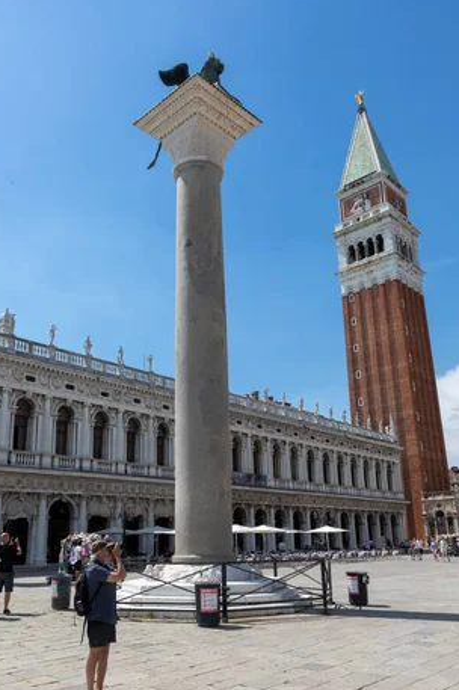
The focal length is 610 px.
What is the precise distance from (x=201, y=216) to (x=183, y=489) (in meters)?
6.07

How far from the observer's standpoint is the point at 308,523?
5030 centimetres

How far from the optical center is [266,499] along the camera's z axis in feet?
152

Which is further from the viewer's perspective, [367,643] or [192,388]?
[192,388]

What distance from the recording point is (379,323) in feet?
229

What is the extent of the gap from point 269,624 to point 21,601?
7.89 meters

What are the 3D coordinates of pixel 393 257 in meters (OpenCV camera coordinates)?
(18.60, -9.90, 70.76)

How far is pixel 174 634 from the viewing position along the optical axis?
9.48 m

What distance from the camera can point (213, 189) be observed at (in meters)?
14.4

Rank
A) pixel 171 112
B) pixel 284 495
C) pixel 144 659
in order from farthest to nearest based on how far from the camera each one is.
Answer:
pixel 284 495, pixel 171 112, pixel 144 659

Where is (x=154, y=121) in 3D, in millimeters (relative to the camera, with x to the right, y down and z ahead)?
(-1829, -5438, 15145)

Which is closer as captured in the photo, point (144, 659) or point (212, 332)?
point (144, 659)

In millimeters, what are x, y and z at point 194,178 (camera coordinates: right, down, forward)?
(-823, -3815, 14269)

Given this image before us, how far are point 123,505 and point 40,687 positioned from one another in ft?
99.2

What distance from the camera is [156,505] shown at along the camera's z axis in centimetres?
3759

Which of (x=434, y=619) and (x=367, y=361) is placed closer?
(x=434, y=619)

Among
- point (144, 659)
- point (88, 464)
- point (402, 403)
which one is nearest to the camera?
point (144, 659)

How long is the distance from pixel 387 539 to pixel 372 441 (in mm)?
9779

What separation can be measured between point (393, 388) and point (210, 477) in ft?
191

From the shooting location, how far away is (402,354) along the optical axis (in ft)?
221

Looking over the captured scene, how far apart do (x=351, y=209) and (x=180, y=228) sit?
68570 millimetres

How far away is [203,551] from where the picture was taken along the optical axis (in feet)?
39.1

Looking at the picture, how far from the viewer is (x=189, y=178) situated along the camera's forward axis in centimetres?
1431
